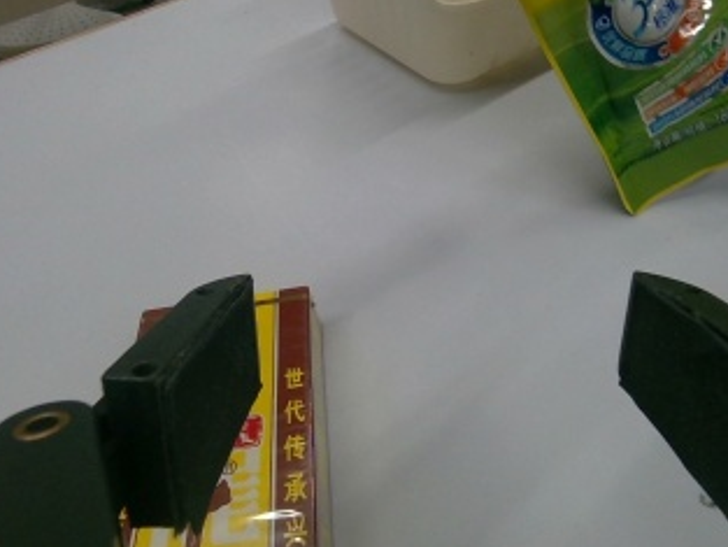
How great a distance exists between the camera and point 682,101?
18.9cm

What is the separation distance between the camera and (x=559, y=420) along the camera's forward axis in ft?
0.519

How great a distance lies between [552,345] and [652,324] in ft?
0.308

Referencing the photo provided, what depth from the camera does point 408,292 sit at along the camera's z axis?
0.197m

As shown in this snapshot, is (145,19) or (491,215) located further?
(145,19)

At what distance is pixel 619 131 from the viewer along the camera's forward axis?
19.6 cm

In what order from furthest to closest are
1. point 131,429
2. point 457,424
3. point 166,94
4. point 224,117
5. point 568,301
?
point 166,94 → point 224,117 → point 568,301 → point 457,424 → point 131,429

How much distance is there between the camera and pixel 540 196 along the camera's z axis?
222 mm

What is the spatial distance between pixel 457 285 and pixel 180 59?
258mm

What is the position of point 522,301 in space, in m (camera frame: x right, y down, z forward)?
(0.060, 0.011, 0.188)

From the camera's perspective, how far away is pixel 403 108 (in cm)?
27.5

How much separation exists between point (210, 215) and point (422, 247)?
3.98 inches

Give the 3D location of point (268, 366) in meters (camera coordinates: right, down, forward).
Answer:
(-0.029, 0.029, 0.157)

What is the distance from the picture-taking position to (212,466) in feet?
0.258

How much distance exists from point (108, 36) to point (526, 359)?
374 mm

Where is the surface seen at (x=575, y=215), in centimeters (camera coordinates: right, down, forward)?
(9.1, -2.5, 21.2)

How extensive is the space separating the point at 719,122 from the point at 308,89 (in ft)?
0.683

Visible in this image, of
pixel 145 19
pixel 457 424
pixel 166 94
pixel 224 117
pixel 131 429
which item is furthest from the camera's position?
pixel 145 19

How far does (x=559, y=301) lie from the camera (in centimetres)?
18.6

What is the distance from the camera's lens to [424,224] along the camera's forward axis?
0.718 ft

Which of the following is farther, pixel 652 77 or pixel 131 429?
pixel 652 77

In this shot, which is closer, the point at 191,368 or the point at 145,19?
the point at 191,368
